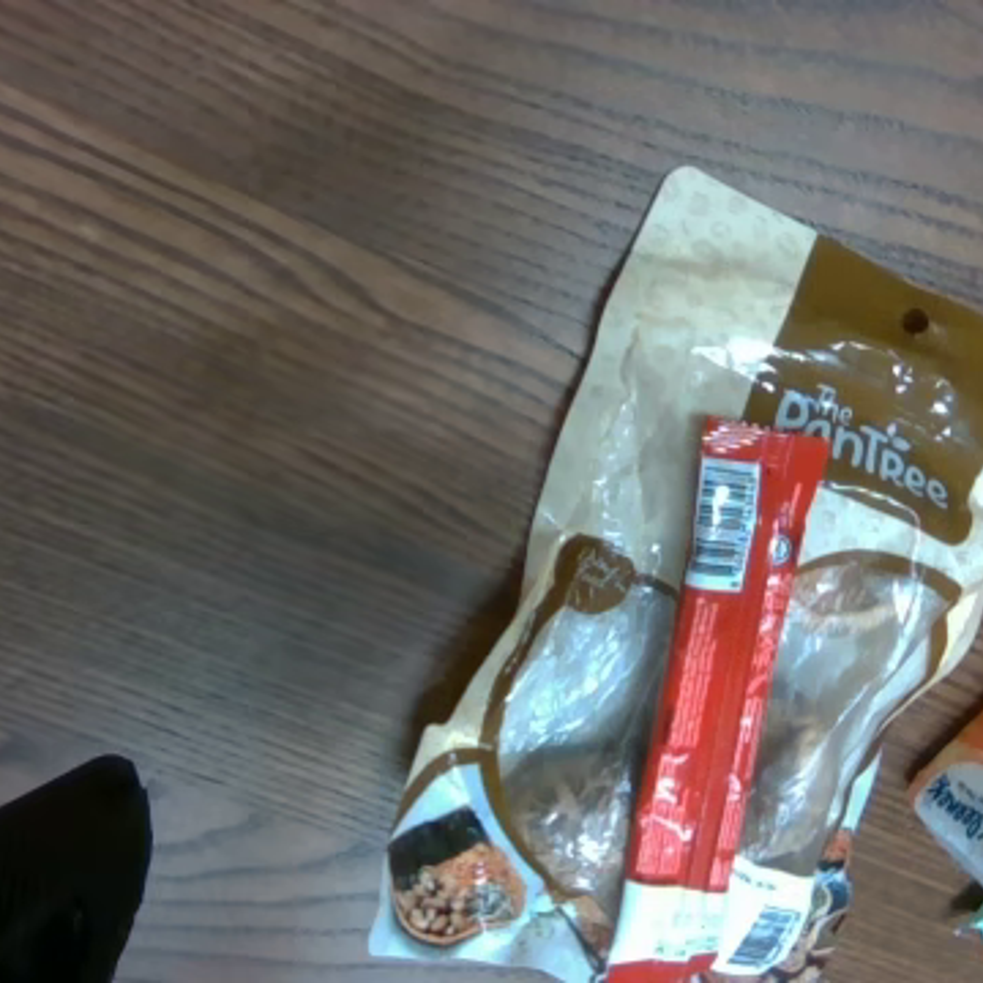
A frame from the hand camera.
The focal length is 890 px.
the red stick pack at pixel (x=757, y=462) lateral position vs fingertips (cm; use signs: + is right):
+3.9
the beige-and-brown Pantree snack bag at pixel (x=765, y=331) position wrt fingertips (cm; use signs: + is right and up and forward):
+4.3, +0.8, +15.4
